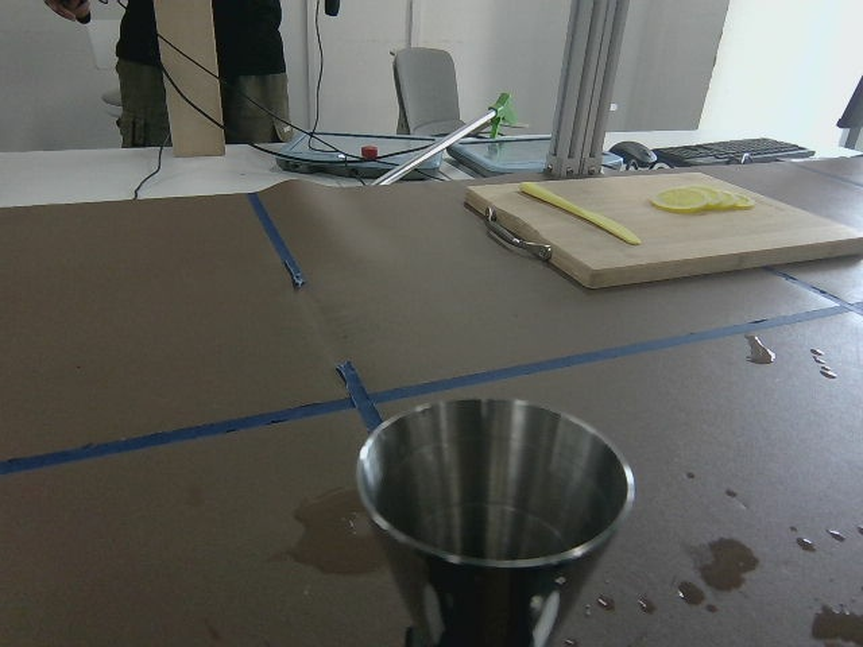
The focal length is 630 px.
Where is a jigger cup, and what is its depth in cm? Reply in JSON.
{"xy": [495, 499], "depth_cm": 19.8}
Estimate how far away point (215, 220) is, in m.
0.588
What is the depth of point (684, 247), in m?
0.542
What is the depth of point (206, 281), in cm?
47.0
